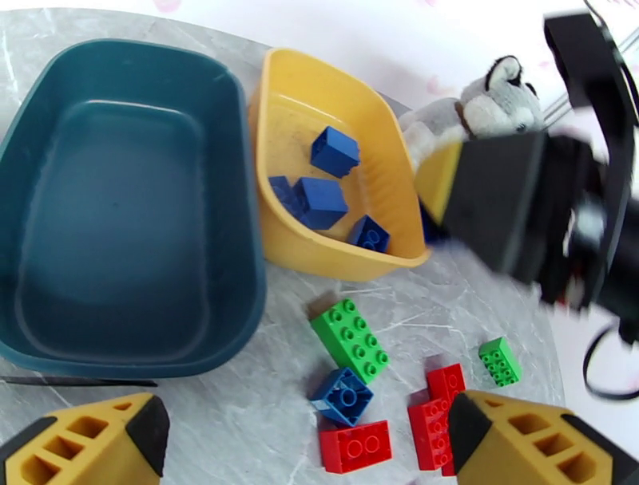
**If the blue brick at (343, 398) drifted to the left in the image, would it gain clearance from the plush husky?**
yes

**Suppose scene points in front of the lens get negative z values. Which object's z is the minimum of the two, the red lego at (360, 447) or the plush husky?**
the plush husky

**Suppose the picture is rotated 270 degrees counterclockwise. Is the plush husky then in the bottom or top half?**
bottom

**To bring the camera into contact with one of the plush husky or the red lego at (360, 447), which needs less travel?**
the red lego

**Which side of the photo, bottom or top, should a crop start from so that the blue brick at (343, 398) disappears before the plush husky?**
bottom

